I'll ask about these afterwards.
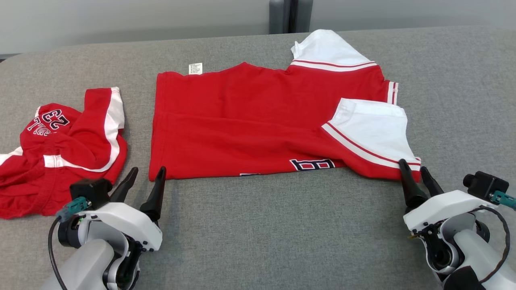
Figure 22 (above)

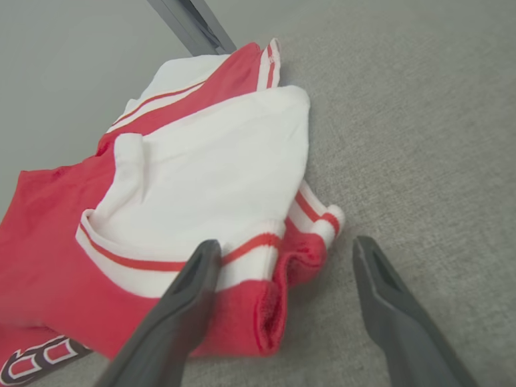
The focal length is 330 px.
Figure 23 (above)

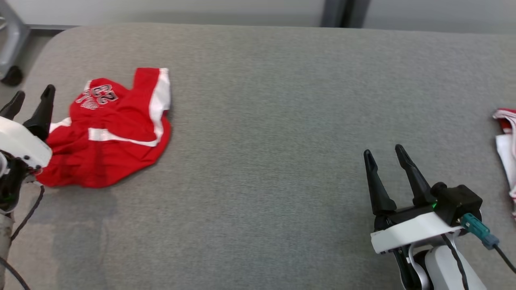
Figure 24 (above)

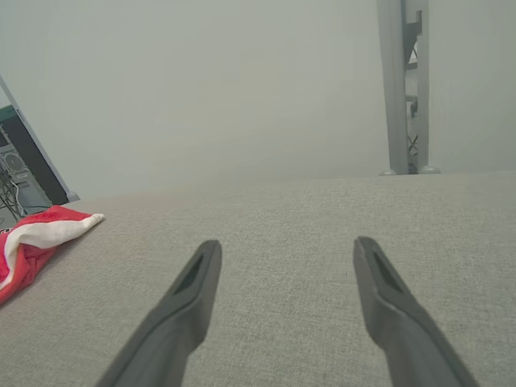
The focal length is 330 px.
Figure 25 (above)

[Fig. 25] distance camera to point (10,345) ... 10 in
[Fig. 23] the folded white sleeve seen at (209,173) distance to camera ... 6 in
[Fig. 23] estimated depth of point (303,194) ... 5 in
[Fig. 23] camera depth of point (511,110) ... 4 in
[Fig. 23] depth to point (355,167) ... 5 in
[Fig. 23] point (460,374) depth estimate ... 2 in
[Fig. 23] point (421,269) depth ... 4 in
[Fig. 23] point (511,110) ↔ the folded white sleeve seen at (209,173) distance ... 5 in
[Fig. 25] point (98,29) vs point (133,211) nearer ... point (133,211)
